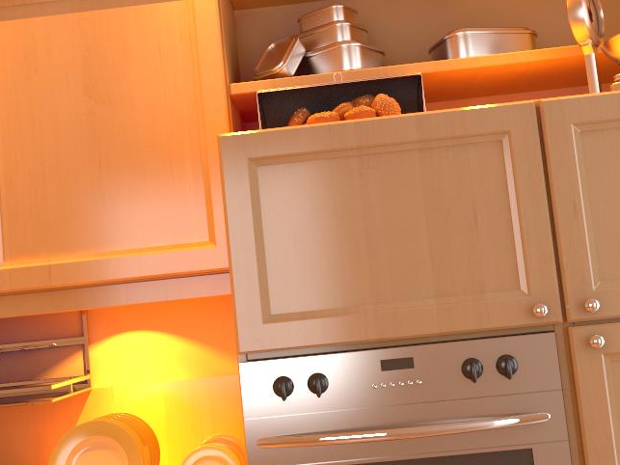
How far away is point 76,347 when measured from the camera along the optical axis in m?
2.18

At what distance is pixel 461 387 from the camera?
1.54 meters

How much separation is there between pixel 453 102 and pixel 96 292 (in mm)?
1007

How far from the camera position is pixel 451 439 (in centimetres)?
154

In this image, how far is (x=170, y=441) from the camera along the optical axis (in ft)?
7.04

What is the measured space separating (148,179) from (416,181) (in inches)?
24.6

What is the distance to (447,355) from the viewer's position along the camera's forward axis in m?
1.55

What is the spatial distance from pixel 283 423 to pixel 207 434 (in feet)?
2.12

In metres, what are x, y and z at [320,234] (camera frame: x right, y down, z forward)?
(0.02, 0.00, 1.58)

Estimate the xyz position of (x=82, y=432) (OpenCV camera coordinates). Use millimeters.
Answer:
(-485, 426, 1819)

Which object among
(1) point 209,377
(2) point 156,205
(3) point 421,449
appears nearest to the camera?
(3) point 421,449

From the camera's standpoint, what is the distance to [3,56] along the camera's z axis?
1.92 meters

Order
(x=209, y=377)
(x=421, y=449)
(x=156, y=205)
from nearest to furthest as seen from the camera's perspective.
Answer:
1. (x=421, y=449)
2. (x=156, y=205)
3. (x=209, y=377)

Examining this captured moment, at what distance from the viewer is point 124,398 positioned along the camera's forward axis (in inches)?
85.0

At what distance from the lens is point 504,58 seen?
189 cm

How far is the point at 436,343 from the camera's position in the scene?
155 centimetres

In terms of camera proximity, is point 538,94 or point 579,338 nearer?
point 579,338

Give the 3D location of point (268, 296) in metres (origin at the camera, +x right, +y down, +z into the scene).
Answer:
(-0.08, 0.12, 1.58)

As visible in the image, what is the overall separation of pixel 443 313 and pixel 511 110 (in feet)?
1.29

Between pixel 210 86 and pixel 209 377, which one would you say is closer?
pixel 210 86

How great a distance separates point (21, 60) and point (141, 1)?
300 millimetres

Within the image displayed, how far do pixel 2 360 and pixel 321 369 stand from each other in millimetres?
1026
